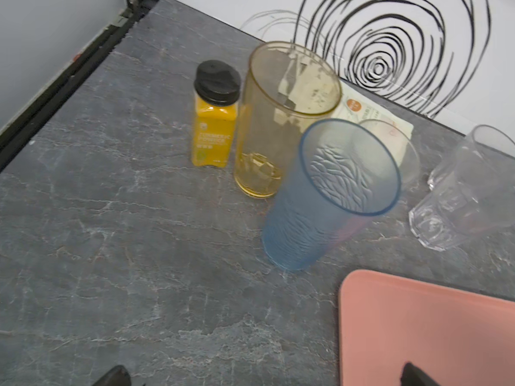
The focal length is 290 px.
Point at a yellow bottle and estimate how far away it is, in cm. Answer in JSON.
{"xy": [216, 78], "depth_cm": 26.6}
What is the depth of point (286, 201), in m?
0.234
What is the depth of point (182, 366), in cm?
24.9
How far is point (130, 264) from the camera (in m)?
0.274
